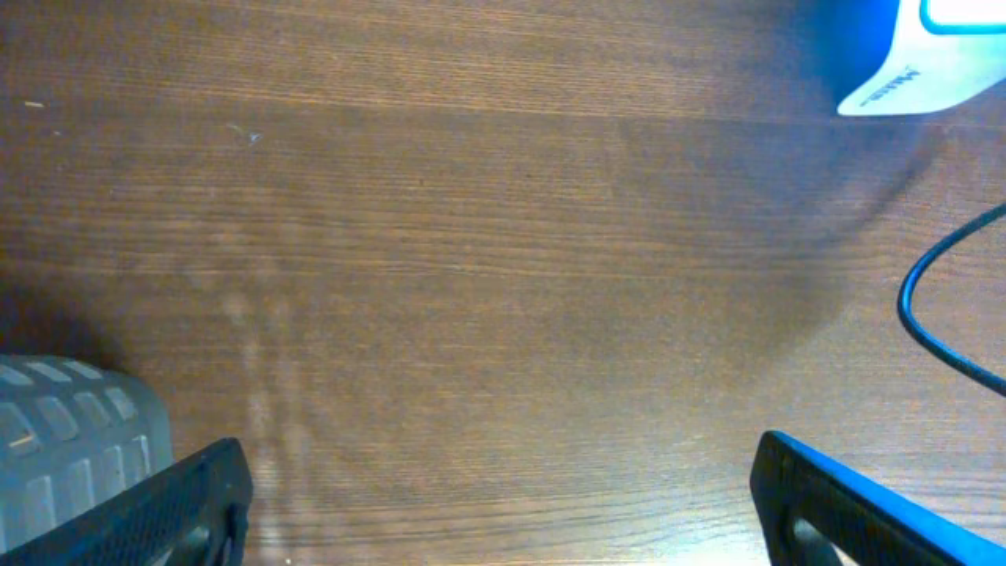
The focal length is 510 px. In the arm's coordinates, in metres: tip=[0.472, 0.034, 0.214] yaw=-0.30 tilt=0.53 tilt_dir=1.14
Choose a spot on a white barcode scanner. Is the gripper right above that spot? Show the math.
White barcode scanner: pixel (923, 44)
Spot straight below the gripper: (475, 364)
Error right in the image ≈ 0.249 m
Error up in the image ≈ 0.185 m
Image right, in the arm's axes = (cos(yaw), sin(yaw)) = (cos(-0.30), sin(-0.30)) = (0.955, -0.296)
Image up, in the arm's axes = (-sin(yaw), cos(yaw)) = (0.296, 0.955)
Move = error right × image right + error up × image up = 0.249 × (0.955, -0.296) + 0.185 × (0.296, 0.955) = (0.293, 0.103) m
Goal = tip + move = (0.472, 0.034) + (0.293, 0.103) = (0.765, 0.137) m
Length of the move = √(0.293² + 0.103²) = 0.311 m
Lined up (within 0.02 m)? 0.311 ≥ 0.02, so no
